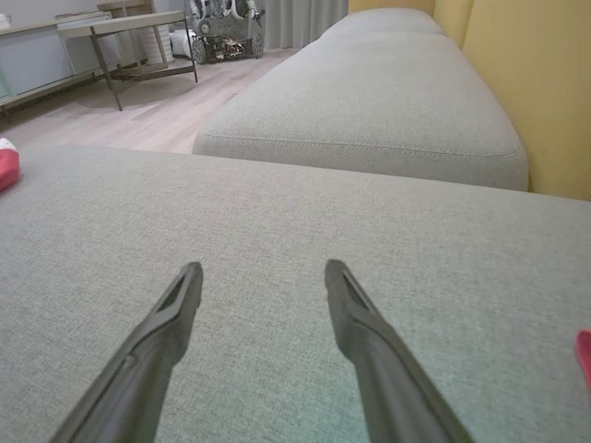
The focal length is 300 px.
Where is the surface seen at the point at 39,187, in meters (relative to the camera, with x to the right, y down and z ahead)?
(-0.289, -0.040, 0.312)

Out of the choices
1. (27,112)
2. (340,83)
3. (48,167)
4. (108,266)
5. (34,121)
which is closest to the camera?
(108,266)

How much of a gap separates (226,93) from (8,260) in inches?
79.41

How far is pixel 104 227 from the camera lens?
23.9 centimetres

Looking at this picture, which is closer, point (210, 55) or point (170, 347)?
point (170, 347)

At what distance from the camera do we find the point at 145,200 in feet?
0.900

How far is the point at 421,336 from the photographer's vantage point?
0.157m

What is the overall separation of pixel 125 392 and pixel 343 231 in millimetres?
191

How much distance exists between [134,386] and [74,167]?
408 millimetres

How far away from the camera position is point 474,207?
10.51 inches

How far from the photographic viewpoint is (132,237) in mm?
227

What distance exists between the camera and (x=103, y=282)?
7.43 inches

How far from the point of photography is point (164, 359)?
0.068 meters

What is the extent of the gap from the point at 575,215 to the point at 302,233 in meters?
0.222

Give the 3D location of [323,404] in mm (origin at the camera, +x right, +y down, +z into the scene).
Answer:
(13, 81, 130)

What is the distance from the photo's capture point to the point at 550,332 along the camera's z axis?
16.0cm

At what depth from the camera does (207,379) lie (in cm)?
13.8

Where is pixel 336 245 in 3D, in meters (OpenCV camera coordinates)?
(0.028, 0.017, 0.216)

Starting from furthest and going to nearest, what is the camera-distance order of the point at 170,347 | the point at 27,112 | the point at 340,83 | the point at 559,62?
the point at 27,112 > the point at 340,83 > the point at 559,62 > the point at 170,347

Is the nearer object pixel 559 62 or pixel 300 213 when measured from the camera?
pixel 300 213

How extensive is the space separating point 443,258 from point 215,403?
163mm

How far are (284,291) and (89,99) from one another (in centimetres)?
261.3

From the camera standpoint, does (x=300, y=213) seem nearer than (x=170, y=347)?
No
